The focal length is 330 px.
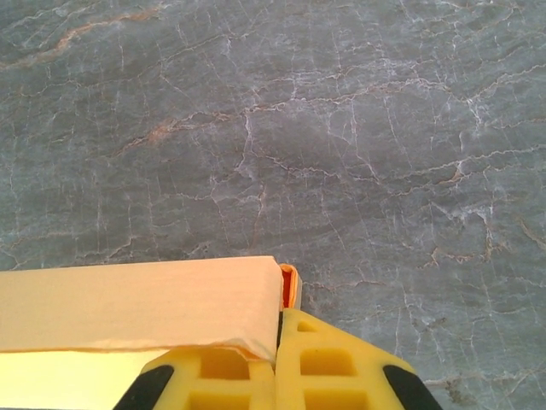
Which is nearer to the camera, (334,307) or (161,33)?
(334,307)

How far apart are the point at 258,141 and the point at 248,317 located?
0.159 m

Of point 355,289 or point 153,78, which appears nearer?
point 355,289

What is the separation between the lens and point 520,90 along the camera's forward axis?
214mm

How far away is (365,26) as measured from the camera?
0.768ft

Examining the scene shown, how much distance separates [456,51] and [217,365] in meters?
0.246

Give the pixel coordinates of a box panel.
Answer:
(137, 302)

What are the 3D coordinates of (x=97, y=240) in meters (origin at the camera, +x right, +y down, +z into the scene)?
(-0.116, 0.025, 0.214)

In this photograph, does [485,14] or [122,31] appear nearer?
[485,14]

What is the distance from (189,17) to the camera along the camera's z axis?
248 mm

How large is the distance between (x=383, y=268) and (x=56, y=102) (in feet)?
0.830

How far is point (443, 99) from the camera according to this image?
21.7 centimetres

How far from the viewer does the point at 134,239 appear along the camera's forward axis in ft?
0.697

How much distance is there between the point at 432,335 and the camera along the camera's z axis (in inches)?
7.31

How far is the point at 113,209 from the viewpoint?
0.716ft

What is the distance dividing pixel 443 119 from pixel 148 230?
7.96 inches

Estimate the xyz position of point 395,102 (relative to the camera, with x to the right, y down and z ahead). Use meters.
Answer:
(0.078, -0.066, 0.219)

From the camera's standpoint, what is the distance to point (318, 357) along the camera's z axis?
0.070 meters
